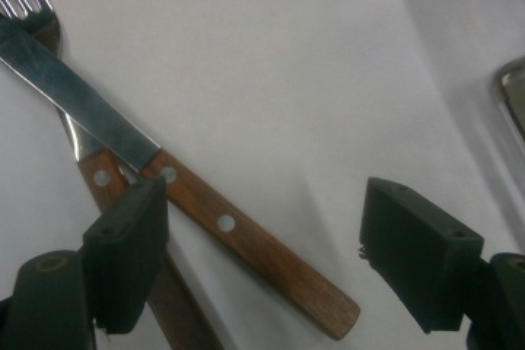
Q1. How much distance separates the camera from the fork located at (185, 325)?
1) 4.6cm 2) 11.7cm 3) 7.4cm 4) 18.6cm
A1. 2)

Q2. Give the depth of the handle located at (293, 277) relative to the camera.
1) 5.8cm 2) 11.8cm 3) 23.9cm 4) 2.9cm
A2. 2)

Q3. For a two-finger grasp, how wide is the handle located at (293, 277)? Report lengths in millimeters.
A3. 14mm

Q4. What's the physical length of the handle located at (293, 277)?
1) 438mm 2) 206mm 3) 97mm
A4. 3)

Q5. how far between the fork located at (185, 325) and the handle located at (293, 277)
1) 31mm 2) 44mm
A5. 2)

